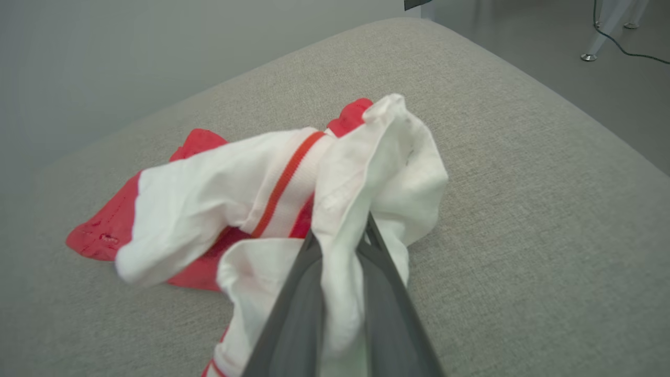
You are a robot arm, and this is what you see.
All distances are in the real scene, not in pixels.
Between the point at (458, 364) and the point at (497, 277), the distance is 52 millimeters.
The distance separating the point at (422, 89) and the point at (102, 203) is roughly 328 millimeters.
The actual distance between the point at (262, 93) and the point at (63, 117) is close to 549 millimeters.
The depth of the point at (422, 89) is 249 millimeters.
